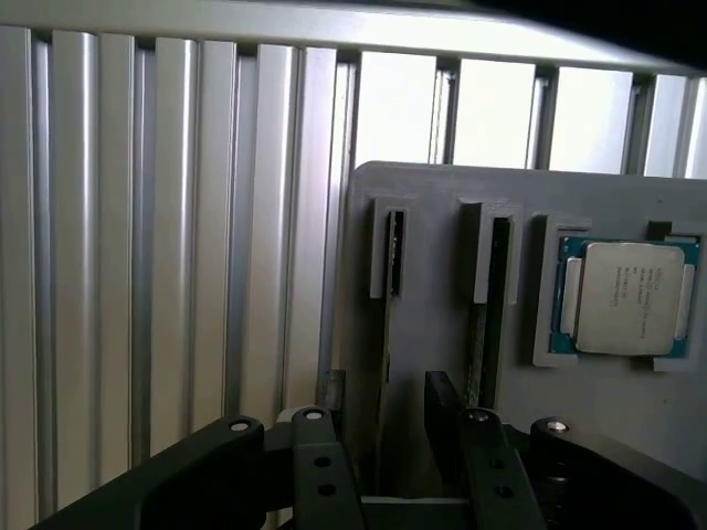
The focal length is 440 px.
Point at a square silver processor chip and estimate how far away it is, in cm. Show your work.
Position in the image: (632, 281)
Edge pixels: (624, 354), (635, 243)
Size in the image = √((635 - 624)² + (354 - 243)²) = 112 px
Real size ≈ 4.2 cm
Depth = focal length · real size / size in the image = 440 · 4.2 / 112 = 16.5 cm
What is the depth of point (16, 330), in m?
0.182
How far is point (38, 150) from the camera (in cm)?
17.5
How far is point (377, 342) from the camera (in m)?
0.177
